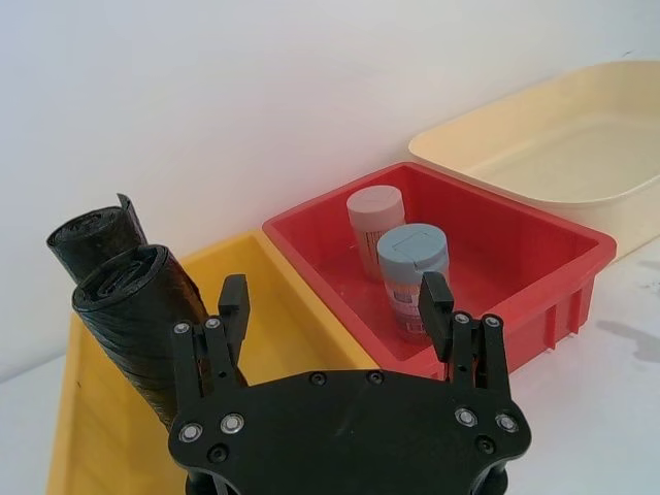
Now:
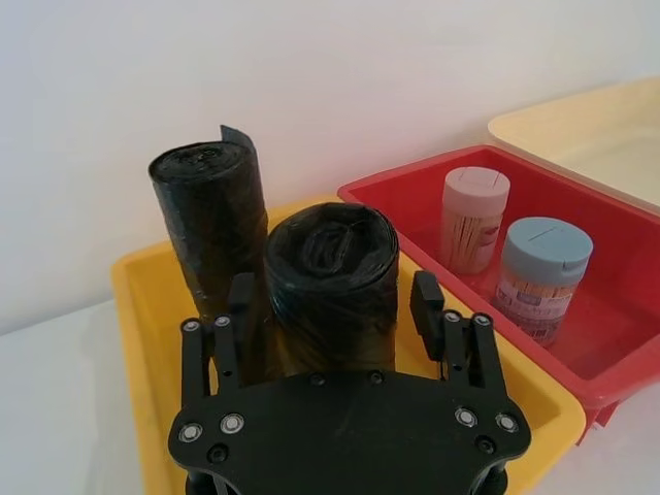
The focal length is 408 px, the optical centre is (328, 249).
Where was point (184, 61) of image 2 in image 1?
[111, 141]
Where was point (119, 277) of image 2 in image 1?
[75, 321]
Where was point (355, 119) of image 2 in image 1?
[277, 160]
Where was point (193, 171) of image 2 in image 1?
[74, 234]
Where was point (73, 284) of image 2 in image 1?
[56, 331]
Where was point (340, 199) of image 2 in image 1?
[264, 233]
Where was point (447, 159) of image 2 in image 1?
[366, 181]
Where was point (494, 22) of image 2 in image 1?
[394, 54]
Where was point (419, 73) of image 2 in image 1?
[330, 111]
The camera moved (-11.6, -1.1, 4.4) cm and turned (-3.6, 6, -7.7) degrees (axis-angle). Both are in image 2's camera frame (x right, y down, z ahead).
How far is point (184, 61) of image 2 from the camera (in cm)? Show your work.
In image 1: (111, 141)
Lens distortion: small
Corrected for the turn = (111, 141) rotated by (3.6, -6, 7.7) degrees = (67, 71)
Disparity in x = 67 - 184 = -117 px
Pixels from centre = 67 - 328 = -261 px
Depth = (focal length * move right - pixels from centre * move ahead) / disparity = (408 * (-11.6) - (-261) * 4.4) / (-117) = (-4732.8 - (-1148.4)) / (-117) = -3584.4 / (-117) = 30.6 cm
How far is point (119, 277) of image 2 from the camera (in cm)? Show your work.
In image 1: (75, 321)
Lens distortion: small
Corrected for the turn = (75, 321) rotated by (3.6, -6, 7.7) degrees = (7, 260)
Disparity in x = 7 - 119 = -112 px
Pixels from centre = 7 - 328 = -321 px
Depth = (focal length * move right - pixels from centre * move ahead) / disparity = (408 * (-11.6) - (-321) * 4.4) / (-112) = (-4732.8 - (-1412.4)) / (-112) = -3320.4 / (-112) = 29.6 cm
